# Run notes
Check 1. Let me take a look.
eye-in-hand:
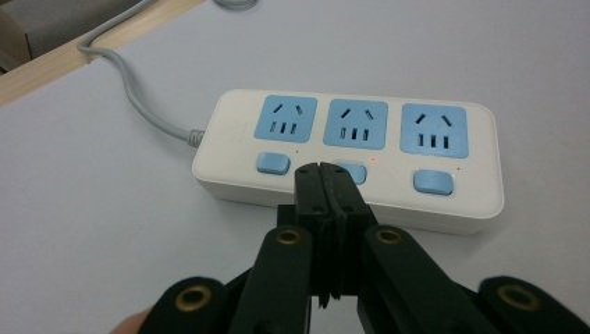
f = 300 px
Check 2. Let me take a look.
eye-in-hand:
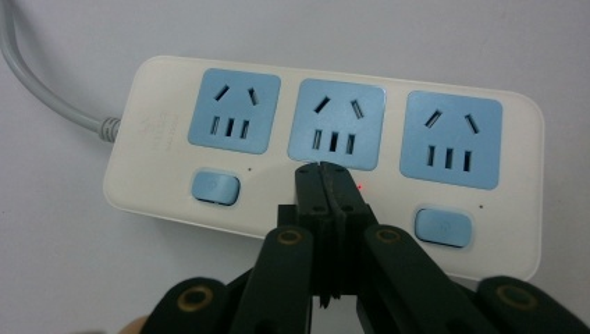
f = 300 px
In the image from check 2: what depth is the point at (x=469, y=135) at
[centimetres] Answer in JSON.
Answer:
{"estimate_cm": 11}
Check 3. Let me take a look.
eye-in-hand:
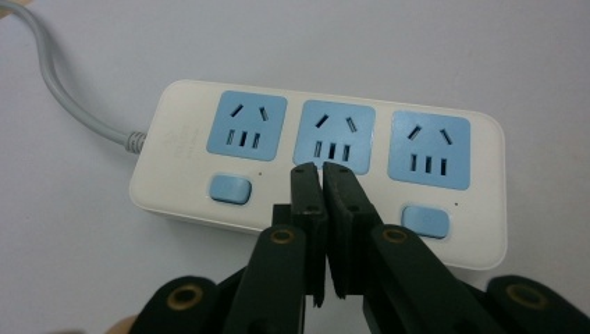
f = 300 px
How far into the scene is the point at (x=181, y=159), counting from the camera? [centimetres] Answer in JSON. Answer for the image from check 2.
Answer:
{"estimate_cm": 12}
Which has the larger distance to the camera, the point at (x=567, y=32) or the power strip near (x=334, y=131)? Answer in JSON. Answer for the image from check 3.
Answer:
{"estimate": "point at (x=567, y=32)"}
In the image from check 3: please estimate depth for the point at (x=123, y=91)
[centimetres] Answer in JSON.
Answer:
{"estimate_cm": 20}
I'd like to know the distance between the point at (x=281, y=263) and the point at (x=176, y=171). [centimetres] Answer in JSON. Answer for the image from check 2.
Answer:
{"estimate_cm": 8}
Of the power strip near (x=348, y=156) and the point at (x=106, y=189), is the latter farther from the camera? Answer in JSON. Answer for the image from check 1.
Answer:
{"estimate": true}
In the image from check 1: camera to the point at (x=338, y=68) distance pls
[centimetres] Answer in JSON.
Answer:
{"estimate_cm": 24}
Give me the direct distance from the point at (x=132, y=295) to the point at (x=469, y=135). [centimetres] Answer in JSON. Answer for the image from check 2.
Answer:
{"estimate_cm": 16}
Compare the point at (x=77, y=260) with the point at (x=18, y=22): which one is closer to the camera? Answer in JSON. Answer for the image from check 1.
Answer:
{"estimate": "point at (x=77, y=260)"}
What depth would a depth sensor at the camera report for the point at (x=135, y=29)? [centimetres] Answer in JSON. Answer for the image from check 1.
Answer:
{"estimate_cm": 34}
